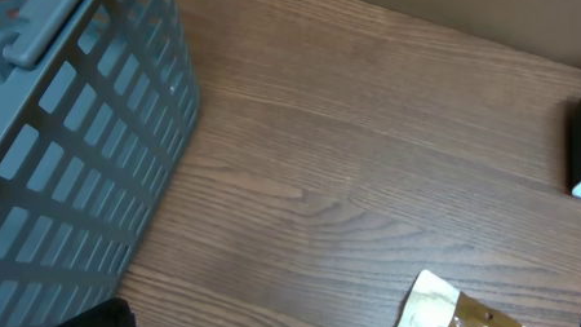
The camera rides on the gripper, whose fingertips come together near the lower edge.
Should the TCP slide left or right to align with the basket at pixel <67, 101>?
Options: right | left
left
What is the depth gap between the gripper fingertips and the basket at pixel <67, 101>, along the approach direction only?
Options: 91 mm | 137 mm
137 mm
